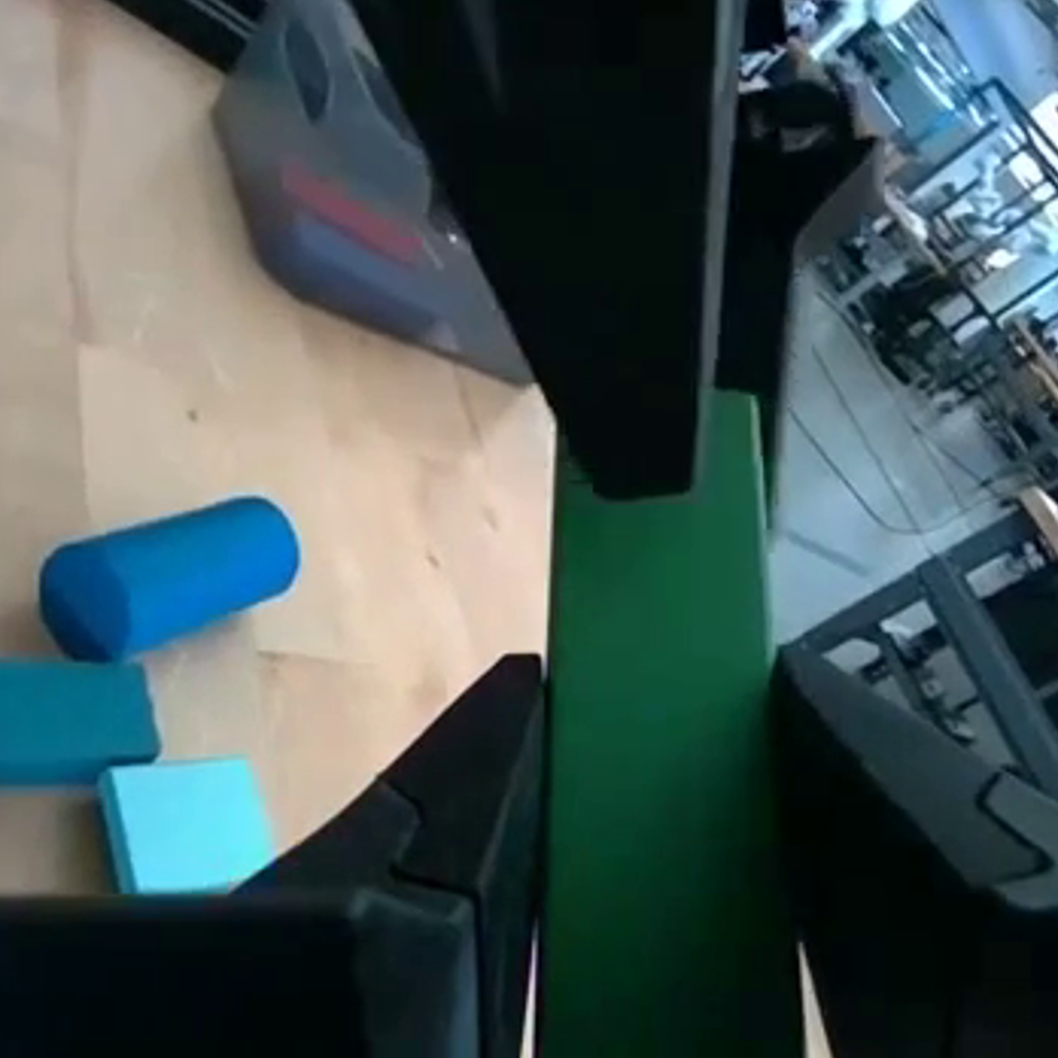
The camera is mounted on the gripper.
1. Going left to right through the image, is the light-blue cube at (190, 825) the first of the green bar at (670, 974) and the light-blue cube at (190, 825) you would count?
yes
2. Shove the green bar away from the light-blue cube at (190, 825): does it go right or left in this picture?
right
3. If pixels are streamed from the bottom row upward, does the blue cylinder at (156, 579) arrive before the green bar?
no
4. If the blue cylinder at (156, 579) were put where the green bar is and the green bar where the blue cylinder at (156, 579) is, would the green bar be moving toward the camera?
no
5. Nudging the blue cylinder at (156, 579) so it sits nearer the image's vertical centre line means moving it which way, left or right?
right
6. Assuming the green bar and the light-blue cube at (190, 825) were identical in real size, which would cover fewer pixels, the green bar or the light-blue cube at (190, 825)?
the light-blue cube
